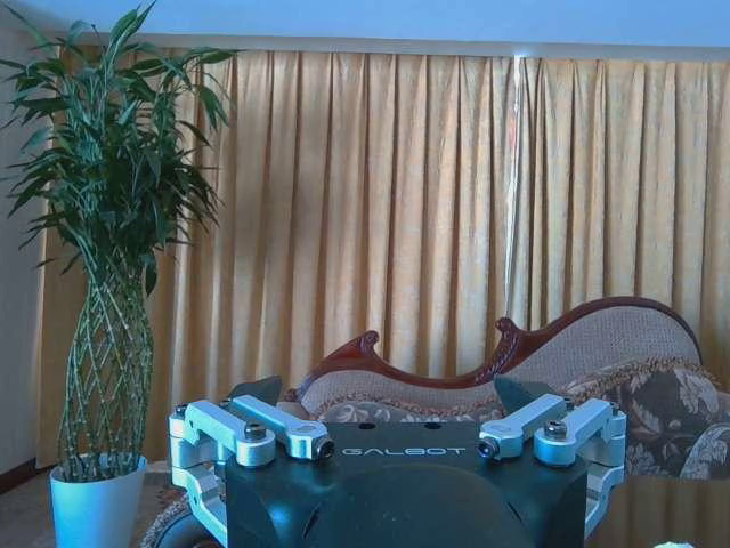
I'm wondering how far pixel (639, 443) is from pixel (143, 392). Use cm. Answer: About 183.6 cm.
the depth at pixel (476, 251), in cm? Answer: About 239.1 cm.
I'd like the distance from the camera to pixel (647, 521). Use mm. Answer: About 544 mm.
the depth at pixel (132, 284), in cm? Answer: About 179.1 cm.
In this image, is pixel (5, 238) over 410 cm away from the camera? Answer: Nope.
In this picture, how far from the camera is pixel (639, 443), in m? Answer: About 1.513 m.
